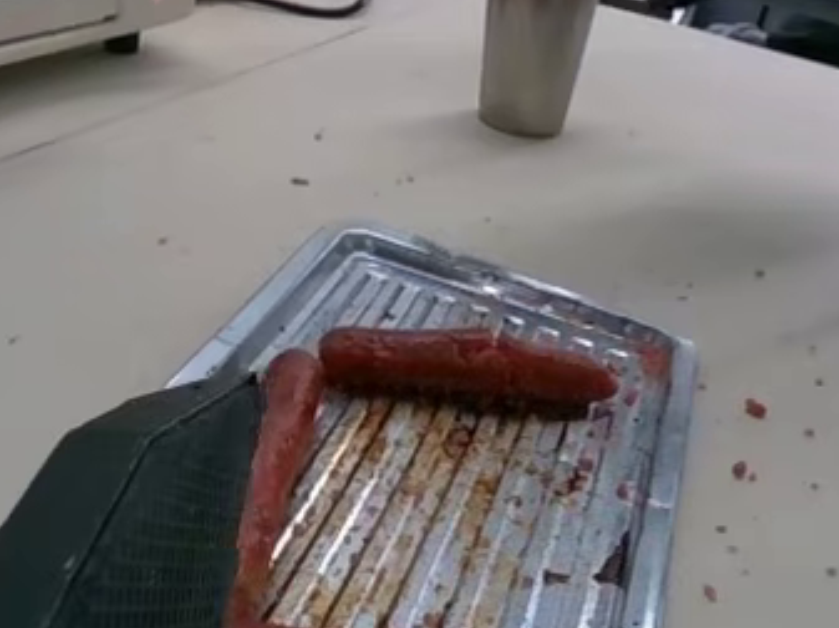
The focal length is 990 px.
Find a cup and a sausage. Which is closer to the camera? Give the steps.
Cup: pixel (541, 11), depth ≈ 48.0 cm
Sausage: pixel (464, 362), depth ≈ 29.3 cm
Depths: 29.3 < 48.0
Closer to the camera: sausage
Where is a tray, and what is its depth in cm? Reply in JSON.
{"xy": [514, 534], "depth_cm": 25.4}
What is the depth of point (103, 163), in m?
0.406
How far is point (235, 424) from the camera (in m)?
0.094
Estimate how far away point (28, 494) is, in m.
0.070
